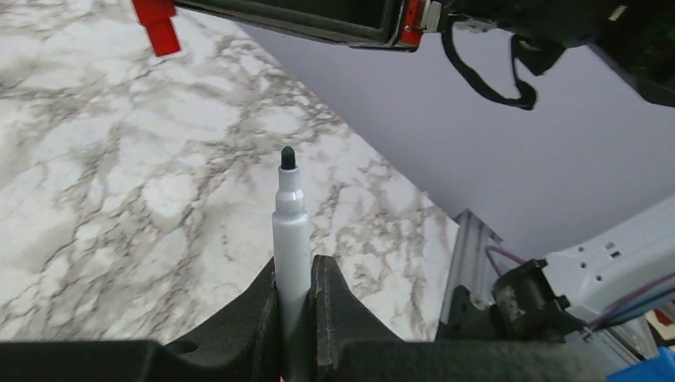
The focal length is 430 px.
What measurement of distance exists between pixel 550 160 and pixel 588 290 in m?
0.329

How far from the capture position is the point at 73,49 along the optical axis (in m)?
0.462

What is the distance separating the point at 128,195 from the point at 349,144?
389mm

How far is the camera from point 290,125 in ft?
2.064

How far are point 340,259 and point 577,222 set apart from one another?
1.510 ft

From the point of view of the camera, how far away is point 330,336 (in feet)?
0.257

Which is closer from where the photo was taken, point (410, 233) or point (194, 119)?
point (194, 119)

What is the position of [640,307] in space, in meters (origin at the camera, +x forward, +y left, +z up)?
(0.706, -0.495, -0.190)

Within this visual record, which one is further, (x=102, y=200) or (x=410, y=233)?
(x=410, y=233)

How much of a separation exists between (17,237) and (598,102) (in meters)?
0.723

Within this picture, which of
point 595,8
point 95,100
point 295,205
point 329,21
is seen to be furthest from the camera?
point 95,100

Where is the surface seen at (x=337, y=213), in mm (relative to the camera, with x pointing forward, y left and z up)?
(561, 1, -30)

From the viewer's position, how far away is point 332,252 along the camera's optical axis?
0.505 m

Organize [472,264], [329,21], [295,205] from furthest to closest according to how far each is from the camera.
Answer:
[472,264] → [329,21] → [295,205]

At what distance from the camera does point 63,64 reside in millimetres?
436

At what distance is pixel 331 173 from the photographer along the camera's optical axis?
0.615 m

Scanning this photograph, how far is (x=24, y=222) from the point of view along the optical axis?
1.022 feet

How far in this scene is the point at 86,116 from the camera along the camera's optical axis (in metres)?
0.412

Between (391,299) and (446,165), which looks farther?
(446,165)

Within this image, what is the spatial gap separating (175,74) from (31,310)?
347 mm

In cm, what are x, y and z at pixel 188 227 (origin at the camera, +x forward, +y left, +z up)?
(40.1, 14.2, -3.5)

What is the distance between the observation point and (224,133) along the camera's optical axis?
0.526 metres
